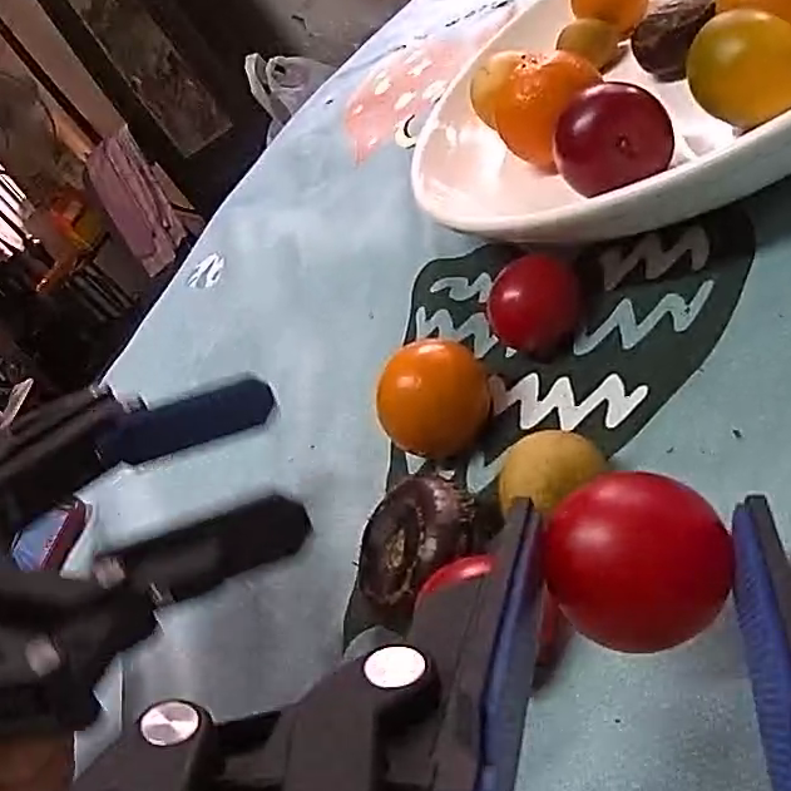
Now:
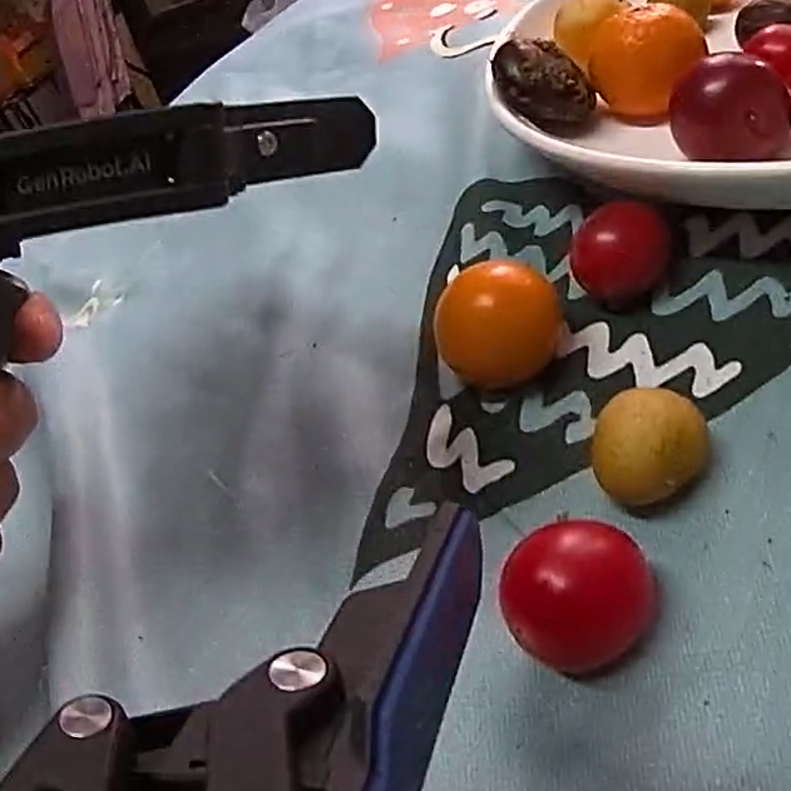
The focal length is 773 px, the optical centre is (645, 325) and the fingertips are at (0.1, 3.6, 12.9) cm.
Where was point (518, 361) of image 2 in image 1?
[447, 430]
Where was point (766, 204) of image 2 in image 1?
[661, 222]
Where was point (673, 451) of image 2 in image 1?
[561, 487]
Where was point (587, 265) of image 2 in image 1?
[501, 324]
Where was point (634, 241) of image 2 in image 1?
[540, 290]
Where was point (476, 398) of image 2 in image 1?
[435, 468]
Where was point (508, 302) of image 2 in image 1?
[427, 377]
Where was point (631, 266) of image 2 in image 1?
[541, 315]
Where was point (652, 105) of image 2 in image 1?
[548, 155]
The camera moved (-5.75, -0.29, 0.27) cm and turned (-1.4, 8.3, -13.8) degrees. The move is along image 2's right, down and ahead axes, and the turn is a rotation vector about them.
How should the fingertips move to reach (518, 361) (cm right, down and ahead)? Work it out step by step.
Same point in image 1: (447, 430)
Lens distortion: small
Corrected for the turn = (447, 430) rotated by (1.4, -8.3, 13.8) degrees = (305, 349)
Shift in x = 305 - 518 = -213 px
Pixels from centre = 305 - 645 = -340 px
Depth = (focal length · move right - pixels from centre · move ahead) / shift = (773 · (-5.75) - (-340) · 0.27) / (-213) = (-4444.75 - (-91.8)) / (-213) = -4352.95 / (-213) = 20.4 cm
Right of the camera = (x - centre x) · depth / focal length = (518 - 645) · 20.4 / 773 = -3.4 cm
Down from the camera = (y - centre y) · depth / focal length = (361 - 325) · 20.4 / 773 = 1.0 cm
Offset = (right, down, depth) - fingertips = (-3.4, 1.0, 20.4) - (0.1, 3.6, 12.9) = (-3.5, -2.6, 7.5) cm
Would closing now pinch that exact spot? no
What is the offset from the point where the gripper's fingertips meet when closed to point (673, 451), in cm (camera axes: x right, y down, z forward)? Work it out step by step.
Same point in image 1: (561, 487)
Lens distortion: small
Corrected for the turn = (561, 487) rotated by (1.4, -8.3, 13.8) degrees = (411, 433)
Shift in x = 411 - 673 = -262 px
Pixels from centre = 411 - 645 = -234 px
Depth = (focal length · move right - pixels from centre · move ahead) / shift = (773 · (-5.75) - (-234) · 0.27) / (-262) = (-4444.75 - (-63.18)) / (-262) = -4381.57 / (-262) = 16.7 cm
Right of the camera = (x - centre x) · depth / focal length = (673 - 645) · 16.7 / 773 = 0.6 cm
Down from the camera = (y - centre y) · depth / focal length = (451 - 325) · 16.7 / 773 = 2.7 cm
Offset = (right, down, depth) - fingertips = (0.6, 2.7, 16.7) - (0.1, 3.6, 12.9) = (0.5, -0.9, 3.8) cm
Would closing now pinch that exact spot? no
